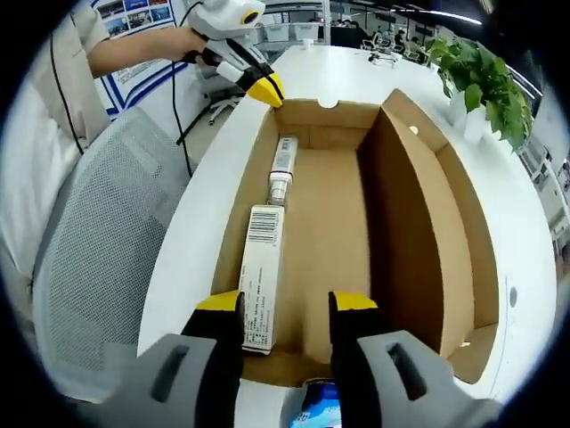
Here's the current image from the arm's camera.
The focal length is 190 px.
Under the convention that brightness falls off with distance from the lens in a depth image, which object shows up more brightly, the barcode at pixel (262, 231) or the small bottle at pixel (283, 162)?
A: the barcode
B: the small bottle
A
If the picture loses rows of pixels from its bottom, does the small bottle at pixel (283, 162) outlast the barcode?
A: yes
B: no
A
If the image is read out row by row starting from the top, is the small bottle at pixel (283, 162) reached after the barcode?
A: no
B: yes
A
